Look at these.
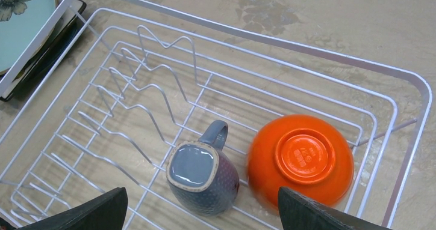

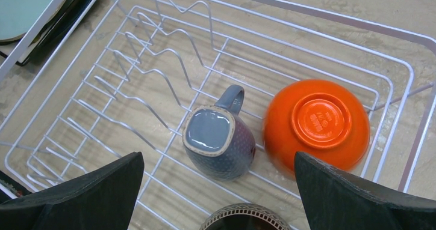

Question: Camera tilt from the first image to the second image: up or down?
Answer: down

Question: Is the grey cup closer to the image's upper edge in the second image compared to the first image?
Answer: yes

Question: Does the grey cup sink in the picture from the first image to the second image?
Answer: no

